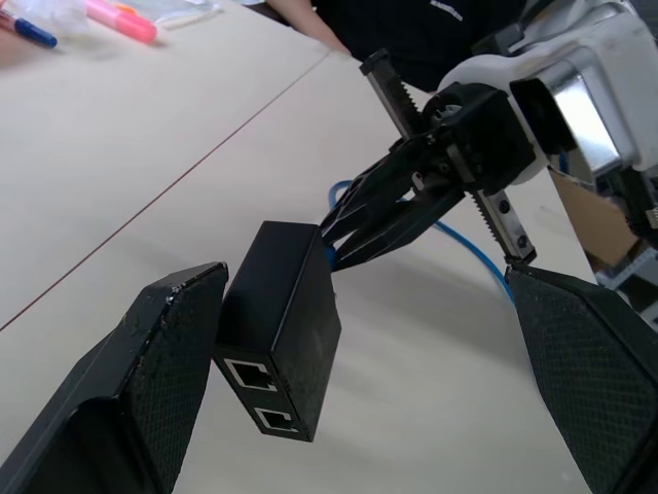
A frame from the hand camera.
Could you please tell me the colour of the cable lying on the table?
The cable is blue.
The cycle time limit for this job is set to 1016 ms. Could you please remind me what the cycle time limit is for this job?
1016 ms.
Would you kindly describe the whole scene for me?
A black box-shaped device with two ports sits over a pale tabletop, next to a black and white robotic gripper with a blue cable running behind it. Large dark gripper fingers frame the view on the left and right. Some pens or markers lie at the top left, and part of a person in dark clothing is visible at the top.
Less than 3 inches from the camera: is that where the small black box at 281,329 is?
no
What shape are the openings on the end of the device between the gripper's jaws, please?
The openings are roughly rectangular, with a stepped notch along one edge.
